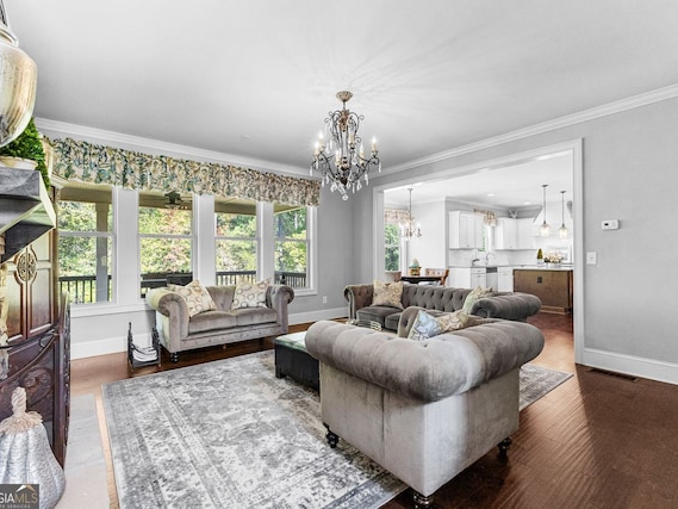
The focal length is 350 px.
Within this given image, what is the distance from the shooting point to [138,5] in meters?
2.13

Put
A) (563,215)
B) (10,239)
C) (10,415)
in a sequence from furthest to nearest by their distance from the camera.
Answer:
1. (563,215)
2. (10,239)
3. (10,415)

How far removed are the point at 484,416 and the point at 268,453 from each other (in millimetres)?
1247

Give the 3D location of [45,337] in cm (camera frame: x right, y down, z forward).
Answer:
(-174, 50, 213)

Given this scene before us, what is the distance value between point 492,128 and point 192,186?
12.9 feet

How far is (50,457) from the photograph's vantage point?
147 centimetres

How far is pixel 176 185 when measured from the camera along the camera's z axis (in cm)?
476

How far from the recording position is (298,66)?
9.14ft

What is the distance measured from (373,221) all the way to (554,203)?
543cm

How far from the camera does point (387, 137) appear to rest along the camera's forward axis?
4489mm

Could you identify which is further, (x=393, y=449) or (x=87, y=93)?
(x=87, y=93)

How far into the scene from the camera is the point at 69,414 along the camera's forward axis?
2.41 m

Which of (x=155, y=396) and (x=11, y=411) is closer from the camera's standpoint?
(x=11, y=411)

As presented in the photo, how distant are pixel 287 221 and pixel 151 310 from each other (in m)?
2.47

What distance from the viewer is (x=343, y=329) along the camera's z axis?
1.92 metres

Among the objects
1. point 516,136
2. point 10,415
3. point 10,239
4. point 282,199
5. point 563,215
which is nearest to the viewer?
point 10,415

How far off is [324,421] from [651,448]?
198cm

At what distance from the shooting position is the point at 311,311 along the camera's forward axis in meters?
6.14

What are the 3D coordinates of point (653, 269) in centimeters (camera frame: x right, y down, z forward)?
(301, 15, 332)

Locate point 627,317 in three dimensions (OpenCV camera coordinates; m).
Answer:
(2.88, 0.63, 3.48)

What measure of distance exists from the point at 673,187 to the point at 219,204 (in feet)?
17.4

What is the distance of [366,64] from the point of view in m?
2.77

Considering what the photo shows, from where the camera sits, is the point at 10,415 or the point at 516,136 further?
the point at 516,136
